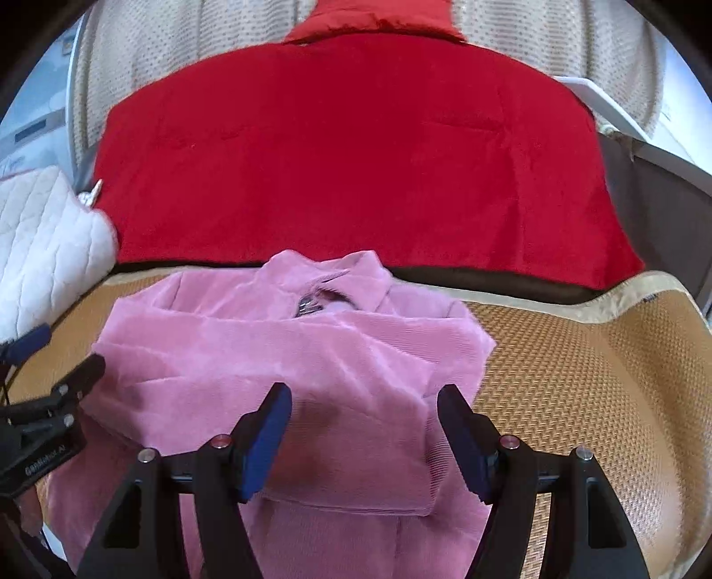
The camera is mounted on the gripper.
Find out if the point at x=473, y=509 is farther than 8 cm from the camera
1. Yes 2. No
1.

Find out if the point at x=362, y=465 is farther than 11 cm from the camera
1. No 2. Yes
2.

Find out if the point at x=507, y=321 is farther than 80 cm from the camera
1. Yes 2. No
2.

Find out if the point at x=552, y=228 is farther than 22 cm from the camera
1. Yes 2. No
1.

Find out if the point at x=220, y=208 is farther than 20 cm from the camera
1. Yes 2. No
1.

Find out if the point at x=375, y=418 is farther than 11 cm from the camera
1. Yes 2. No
1.

